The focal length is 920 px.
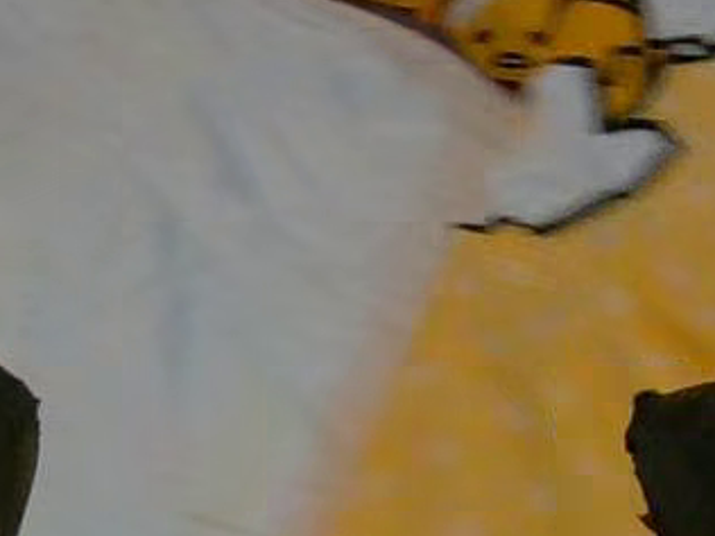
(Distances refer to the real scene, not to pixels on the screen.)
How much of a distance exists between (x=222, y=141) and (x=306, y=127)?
0.04 metres

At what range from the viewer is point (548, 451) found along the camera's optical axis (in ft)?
0.93

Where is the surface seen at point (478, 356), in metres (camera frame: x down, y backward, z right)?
(0.030, -0.306, 0.039)

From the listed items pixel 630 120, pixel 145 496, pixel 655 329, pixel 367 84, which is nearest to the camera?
pixel 145 496

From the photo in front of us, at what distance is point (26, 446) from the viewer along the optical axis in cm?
9.6

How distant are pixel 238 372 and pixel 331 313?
4.6 cm

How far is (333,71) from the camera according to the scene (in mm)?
499

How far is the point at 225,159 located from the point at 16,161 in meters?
0.09

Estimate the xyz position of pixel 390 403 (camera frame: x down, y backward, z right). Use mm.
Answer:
(43, -288, 10)

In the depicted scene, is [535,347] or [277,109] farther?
[277,109]

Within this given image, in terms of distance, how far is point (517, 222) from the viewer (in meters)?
0.36

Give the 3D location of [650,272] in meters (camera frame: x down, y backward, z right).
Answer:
(0.003, -0.347, 0.106)

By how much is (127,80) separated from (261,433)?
0.796 feet

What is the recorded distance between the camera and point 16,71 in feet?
1.50

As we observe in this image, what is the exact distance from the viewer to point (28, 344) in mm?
312

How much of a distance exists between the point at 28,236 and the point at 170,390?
0.10 meters

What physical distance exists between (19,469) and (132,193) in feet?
1.01

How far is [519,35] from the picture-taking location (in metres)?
0.48

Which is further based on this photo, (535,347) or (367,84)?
(367,84)

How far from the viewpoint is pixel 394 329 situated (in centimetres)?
33.6

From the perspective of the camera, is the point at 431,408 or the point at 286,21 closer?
the point at 431,408

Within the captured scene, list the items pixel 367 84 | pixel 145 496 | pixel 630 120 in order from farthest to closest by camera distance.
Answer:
pixel 367 84 > pixel 630 120 > pixel 145 496

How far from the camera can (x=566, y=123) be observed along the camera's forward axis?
1.316 feet
